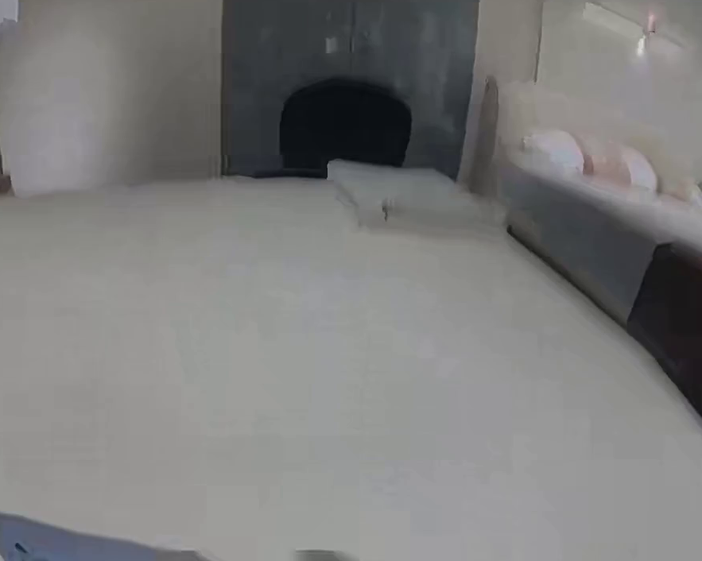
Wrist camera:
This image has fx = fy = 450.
Is the spot at pixel (147,391) or the spot at pixel (120,261) the nearer one? -> The spot at pixel (147,391) is closer.
Is the spot at pixel (616,219) farther from the camera than the spot at pixel (34,84), or is it the other way around? -> The more distant is the spot at pixel (34,84).
Is the spot at pixel (423,86) less than 200 in from the camera? -> yes
Estimate the distance between the camera and the spot at pixel (458,315). (in inches) Round it. -> Roughly 21 in from the viewpoint.
Give the depth of the spot at pixel (75,293) relative to the camera. (in inches) Round it. -> 18 in from the camera.
